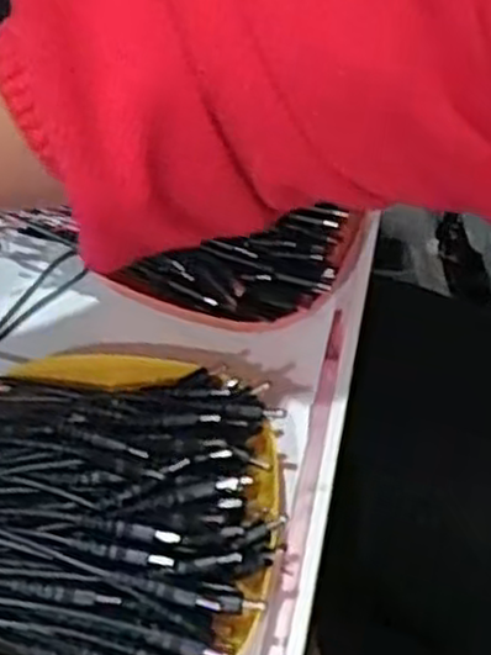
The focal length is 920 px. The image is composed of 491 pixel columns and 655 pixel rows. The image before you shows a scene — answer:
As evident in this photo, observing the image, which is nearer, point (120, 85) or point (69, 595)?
point (120, 85)

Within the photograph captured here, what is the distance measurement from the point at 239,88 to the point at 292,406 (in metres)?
0.180

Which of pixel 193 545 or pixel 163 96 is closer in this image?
pixel 163 96

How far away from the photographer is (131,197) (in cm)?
29.0

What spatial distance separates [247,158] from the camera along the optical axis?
0.312 metres

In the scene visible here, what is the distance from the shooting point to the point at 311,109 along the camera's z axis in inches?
11.57

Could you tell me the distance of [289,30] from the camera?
0.277 meters

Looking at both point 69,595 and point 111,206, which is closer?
point 111,206

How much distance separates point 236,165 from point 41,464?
144mm

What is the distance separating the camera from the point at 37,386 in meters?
0.404

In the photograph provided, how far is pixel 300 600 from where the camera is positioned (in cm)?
38.3

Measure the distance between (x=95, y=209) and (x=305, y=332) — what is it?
0.578 ft

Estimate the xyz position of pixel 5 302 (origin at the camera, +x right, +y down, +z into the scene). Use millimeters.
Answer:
(-120, -13, 465)

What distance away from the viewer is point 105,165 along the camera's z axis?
0.927 ft

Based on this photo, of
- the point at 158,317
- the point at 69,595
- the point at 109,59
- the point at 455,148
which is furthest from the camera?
the point at 158,317

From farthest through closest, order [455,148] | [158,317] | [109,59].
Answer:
[158,317] > [455,148] > [109,59]

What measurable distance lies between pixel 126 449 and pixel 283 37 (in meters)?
0.173

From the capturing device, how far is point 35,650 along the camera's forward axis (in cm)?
34.6

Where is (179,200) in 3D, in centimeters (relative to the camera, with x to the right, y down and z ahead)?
(-2.3, -4.5, 32.1)

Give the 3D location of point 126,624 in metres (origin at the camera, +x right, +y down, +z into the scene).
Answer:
(-0.042, 0.105, 0.345)

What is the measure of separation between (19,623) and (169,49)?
21.2cm

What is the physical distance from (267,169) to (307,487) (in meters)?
0.153

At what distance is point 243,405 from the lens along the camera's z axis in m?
0.380
